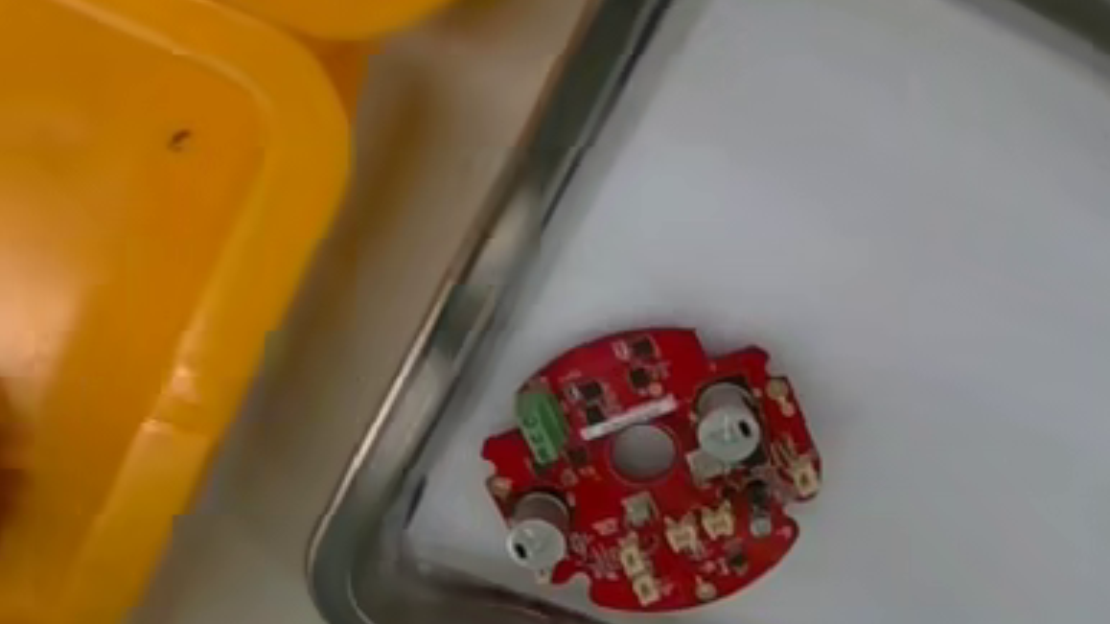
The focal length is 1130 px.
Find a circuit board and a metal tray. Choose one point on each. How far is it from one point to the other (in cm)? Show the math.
Circuit board: pixel (651, 473), depth ≈ 32.4 cm
Metal tray: pixel (363, 567), depth ≈ 31.7 cm
Gap across the image ≈ 8.5 cm
Depth gap = 32.4 − 31.7 = 0.7 cm
Straight-line distance = √(gap across the image² + depth gap²) = √(8.5² + 0.7²) = 8.5 cm
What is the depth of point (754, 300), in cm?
30.8
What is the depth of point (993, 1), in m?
0.274
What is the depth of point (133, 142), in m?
0.276
